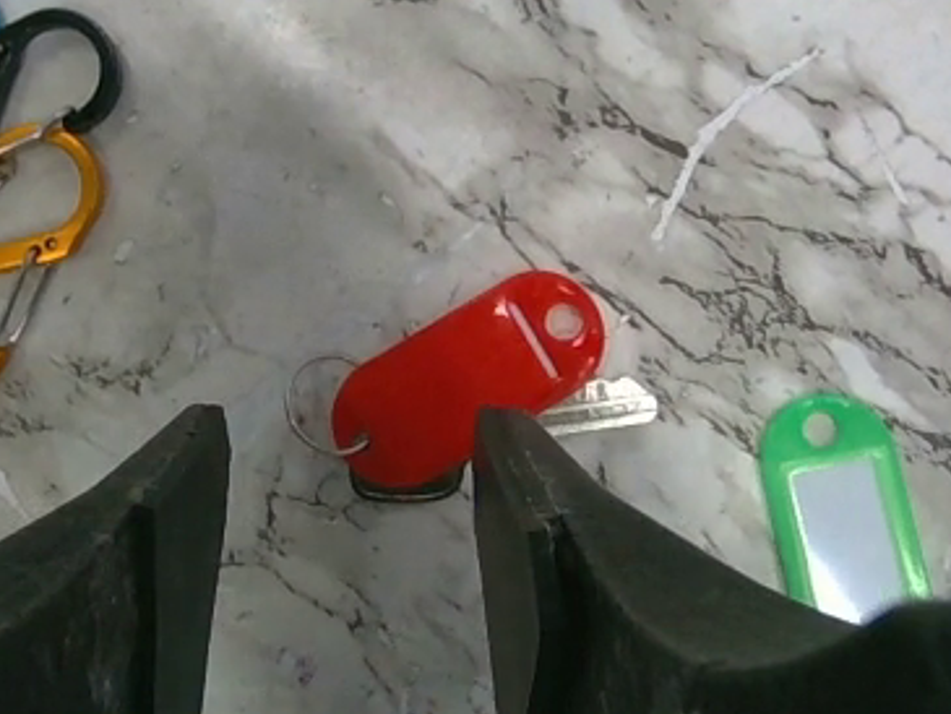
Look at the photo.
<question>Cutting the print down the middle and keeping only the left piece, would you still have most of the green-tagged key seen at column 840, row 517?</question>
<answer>no</answer>
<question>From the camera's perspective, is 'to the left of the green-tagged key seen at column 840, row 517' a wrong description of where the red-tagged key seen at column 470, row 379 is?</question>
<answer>no</answer>
